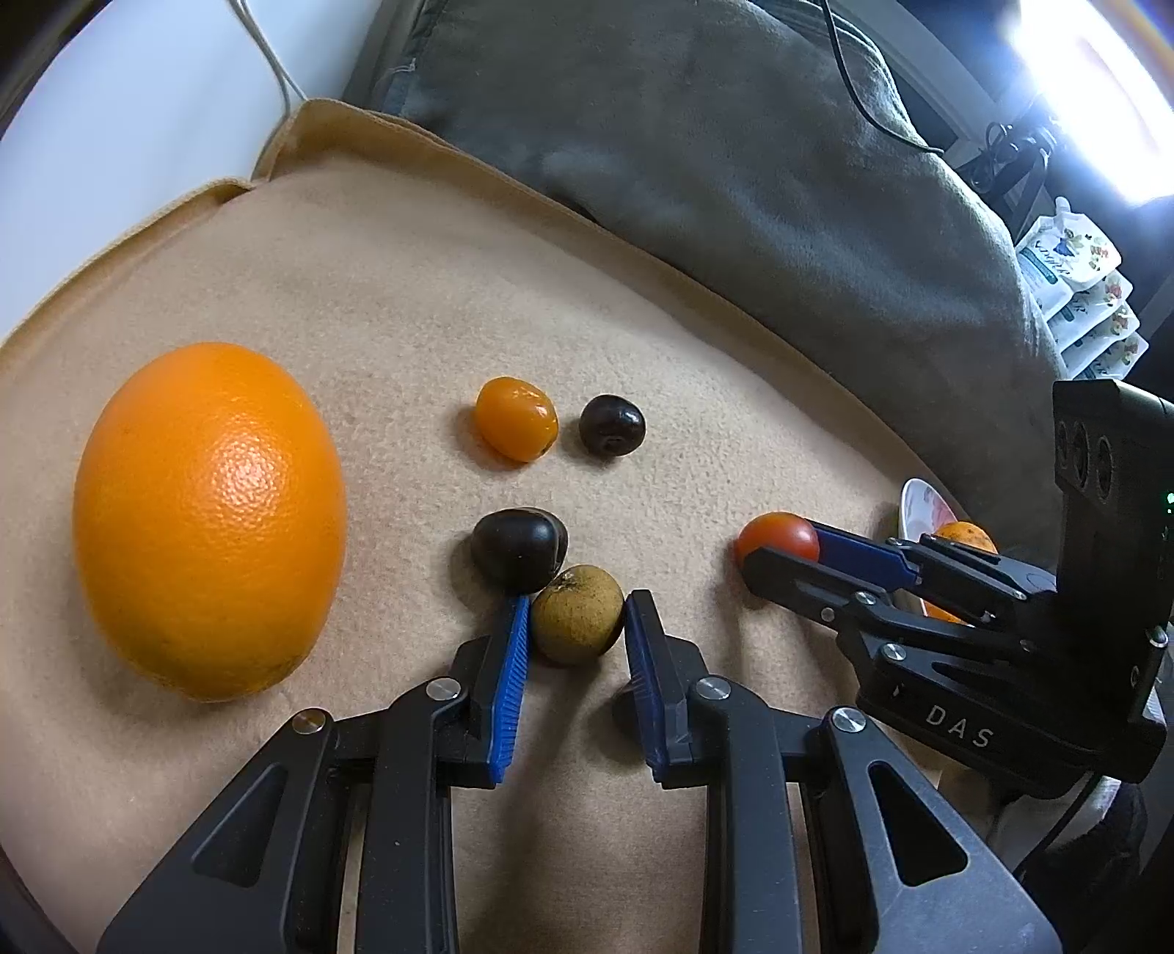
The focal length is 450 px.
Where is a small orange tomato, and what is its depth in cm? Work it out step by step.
Location: (515, 419)
Endpoints: (477, 400), (555, 438)
Span in pixels = sqrt((555 - 477)^2 + (438 - 400)^2) = 87 px
Actual span: about 2.7 cm
Distance from the camera = focal length * actual span / span in pixels = 450 * 2.7 / 87 = 14.0 cm
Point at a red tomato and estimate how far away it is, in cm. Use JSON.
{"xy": [784, 531], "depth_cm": 15.6}
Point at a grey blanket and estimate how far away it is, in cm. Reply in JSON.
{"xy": [706, 130], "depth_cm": 17.1}
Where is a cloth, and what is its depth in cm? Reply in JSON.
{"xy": [381, 263], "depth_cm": 16.0}
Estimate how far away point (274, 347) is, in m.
0.12
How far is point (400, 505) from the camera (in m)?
0.12
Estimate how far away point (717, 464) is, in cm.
19.1
